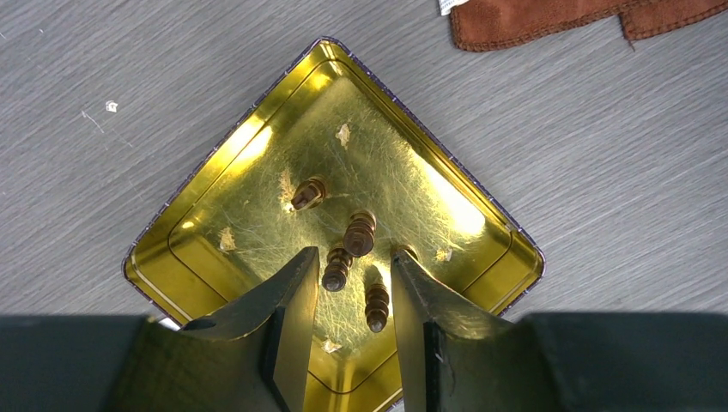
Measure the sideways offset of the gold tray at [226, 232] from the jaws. left: 8.6 cm
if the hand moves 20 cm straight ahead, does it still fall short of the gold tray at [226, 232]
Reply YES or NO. NO
